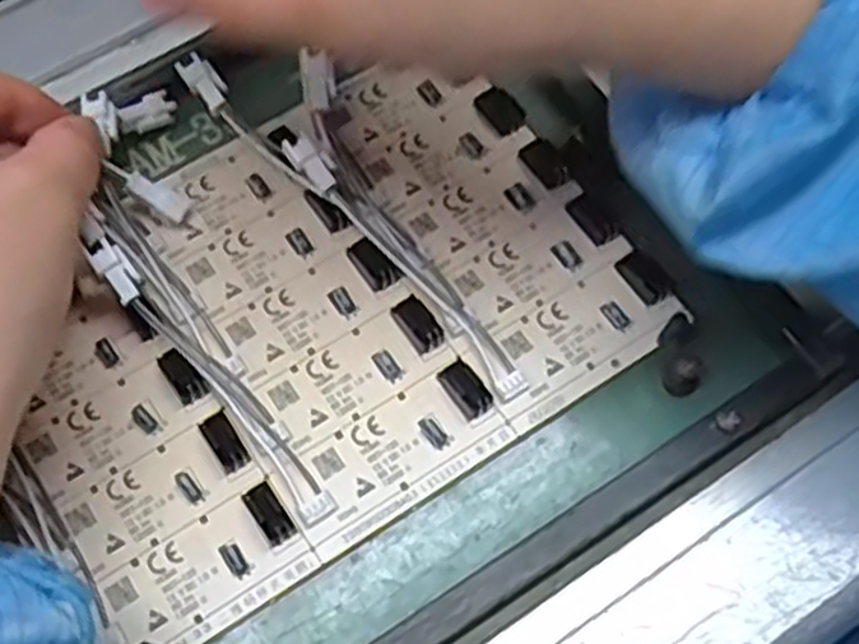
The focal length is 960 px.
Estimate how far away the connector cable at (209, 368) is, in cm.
26.9
